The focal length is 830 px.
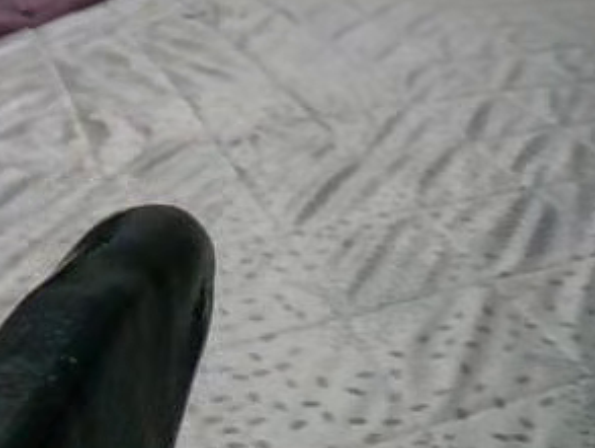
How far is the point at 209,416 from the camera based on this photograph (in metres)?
0.408

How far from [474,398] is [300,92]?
0.440 meters

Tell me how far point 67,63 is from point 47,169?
9.99 inches

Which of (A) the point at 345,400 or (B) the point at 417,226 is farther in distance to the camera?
(B) the point at 417,226

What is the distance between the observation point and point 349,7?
104.0cm

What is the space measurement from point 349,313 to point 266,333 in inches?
1.92

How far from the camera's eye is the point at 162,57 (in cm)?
88.5

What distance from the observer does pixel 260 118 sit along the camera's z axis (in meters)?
0.731

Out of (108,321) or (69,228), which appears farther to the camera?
(69,228)

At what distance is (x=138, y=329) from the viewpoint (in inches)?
3.11

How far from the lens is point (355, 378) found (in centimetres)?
42.3

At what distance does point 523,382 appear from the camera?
412 mm

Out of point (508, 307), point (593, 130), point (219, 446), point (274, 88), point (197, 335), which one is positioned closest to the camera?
point (197, 335)

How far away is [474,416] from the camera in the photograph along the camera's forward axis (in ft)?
1.289

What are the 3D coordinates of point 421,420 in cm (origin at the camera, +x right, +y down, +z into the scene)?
(6.0, 9.5, 39.3)

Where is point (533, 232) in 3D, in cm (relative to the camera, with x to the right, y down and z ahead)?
(16.0, 0.6, 54.1)

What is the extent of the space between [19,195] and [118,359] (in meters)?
0.581

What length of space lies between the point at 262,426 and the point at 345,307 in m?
0.104

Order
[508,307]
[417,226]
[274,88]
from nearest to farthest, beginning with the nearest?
[508,307]
[417,226]
[274,88]

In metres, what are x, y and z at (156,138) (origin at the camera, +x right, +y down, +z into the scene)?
(-0.114, -0.071, 0.706)

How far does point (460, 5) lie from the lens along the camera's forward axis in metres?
1.041

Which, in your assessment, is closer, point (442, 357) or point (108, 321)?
point (108, 321)

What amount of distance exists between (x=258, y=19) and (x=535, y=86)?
0.376m
